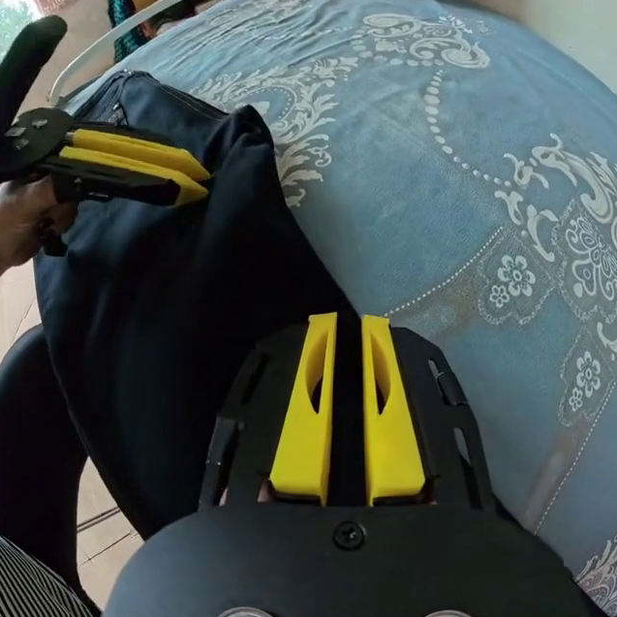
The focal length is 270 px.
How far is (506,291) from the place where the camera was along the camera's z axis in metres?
0.188

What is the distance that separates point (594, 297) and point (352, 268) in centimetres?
24.5

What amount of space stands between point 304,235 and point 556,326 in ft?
0.767

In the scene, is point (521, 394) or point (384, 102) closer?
point (521, 394)

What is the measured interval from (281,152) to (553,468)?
1.303 feet

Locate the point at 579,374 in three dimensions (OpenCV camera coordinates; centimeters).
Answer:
(23.7, 5.5, 15.7)

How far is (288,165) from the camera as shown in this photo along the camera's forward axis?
0.831 ft

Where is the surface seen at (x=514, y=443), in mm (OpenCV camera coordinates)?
(161, 107, 158)

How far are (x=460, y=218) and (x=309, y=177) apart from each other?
0.145 metres

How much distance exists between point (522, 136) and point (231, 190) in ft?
1.081

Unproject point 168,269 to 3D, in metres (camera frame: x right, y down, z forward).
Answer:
(-0.120, -0.034, 0.217)

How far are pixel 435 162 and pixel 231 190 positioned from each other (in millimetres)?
192

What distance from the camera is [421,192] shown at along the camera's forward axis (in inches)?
8.76

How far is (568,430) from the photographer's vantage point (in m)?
0.147

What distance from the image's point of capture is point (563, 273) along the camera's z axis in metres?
0.180

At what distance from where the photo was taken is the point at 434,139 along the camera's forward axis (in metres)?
0.235

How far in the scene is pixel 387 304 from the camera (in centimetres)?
20.4

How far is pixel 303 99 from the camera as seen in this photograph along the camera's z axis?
0.278 meters

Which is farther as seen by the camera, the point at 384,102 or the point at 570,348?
the point at 384,102

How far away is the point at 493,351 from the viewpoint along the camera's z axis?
7.07 inches
